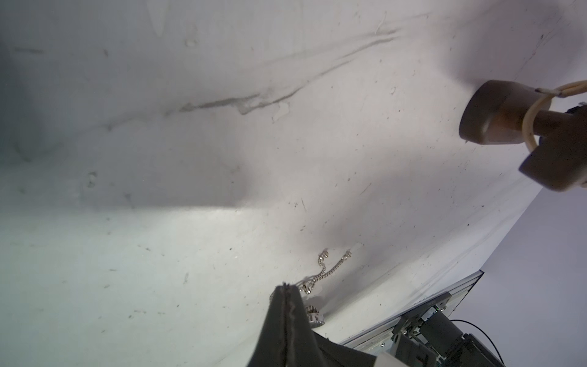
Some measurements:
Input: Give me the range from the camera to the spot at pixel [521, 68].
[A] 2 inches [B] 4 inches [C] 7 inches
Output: [C] 7 inches
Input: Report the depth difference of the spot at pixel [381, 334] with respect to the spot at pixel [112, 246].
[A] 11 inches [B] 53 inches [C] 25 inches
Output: [A] 11 inches
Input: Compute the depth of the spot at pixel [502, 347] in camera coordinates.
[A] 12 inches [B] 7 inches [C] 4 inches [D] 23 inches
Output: [D] 23 inches
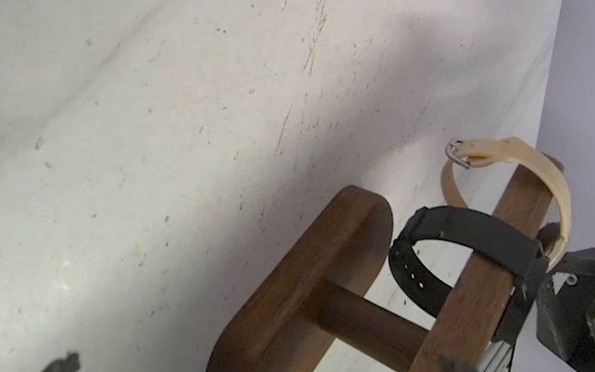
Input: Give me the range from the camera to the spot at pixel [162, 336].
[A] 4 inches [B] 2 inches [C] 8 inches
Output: [C] 8 inches
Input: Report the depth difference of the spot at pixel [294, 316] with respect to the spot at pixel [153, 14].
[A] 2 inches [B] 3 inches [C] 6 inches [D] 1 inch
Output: [B] 3 inches
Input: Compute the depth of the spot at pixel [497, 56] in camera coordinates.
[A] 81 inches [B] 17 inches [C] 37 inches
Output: [B] 17 inches
